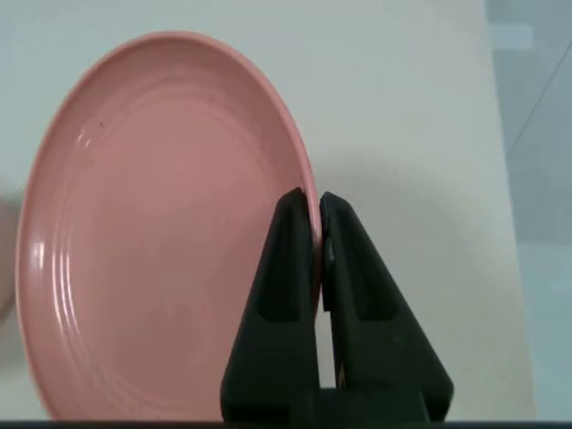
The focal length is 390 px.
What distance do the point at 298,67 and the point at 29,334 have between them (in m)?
0.219

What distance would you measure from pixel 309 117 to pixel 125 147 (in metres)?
0.115

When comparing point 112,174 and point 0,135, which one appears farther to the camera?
point 0,135

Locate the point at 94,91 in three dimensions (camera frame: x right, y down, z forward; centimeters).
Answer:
(-8.8, -5.7, 17.9)

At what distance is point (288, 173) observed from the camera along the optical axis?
13.7cm

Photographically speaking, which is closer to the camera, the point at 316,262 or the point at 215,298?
the point at 316,262

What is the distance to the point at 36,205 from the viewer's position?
189mm

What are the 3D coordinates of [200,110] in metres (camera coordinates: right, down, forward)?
(-0.036, -0.044, 0.165)

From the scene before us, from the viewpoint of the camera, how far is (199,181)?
0.540 ft

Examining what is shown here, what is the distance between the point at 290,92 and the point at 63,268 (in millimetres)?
170

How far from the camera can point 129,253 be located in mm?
176

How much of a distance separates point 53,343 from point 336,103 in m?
0.201

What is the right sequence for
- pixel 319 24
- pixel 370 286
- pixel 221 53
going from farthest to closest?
pixel 319 24 > pixel 221 53 > pixel 370 286

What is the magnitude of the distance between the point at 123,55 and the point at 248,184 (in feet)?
0.264

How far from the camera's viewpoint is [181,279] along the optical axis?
0.531ft

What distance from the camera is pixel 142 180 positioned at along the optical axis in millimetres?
178

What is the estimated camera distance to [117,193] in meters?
0.183

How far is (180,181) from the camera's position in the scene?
0.169 m

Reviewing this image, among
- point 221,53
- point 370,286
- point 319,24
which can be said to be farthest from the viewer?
point 319,24

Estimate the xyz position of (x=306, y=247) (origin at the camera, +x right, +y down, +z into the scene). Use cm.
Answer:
(0.5, 0.8, 10.0)

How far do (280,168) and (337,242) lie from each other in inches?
1.94

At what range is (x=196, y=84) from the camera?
0.163m

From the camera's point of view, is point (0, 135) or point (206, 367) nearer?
point (206, 367)
